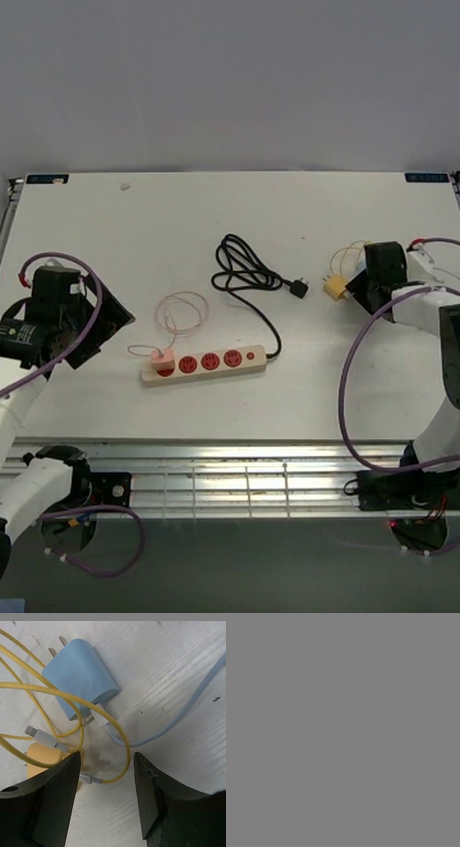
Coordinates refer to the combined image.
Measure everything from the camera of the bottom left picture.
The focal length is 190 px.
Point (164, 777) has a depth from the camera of 9.4 cm.
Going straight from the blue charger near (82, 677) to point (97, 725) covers 4.5 cm.
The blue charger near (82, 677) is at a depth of 12.8 cm.
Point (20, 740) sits 19.9 cm from the camera.
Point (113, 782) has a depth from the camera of 16.5 cm.
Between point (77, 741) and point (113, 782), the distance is 5.0 cm.
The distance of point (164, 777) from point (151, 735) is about 5.4 cm.
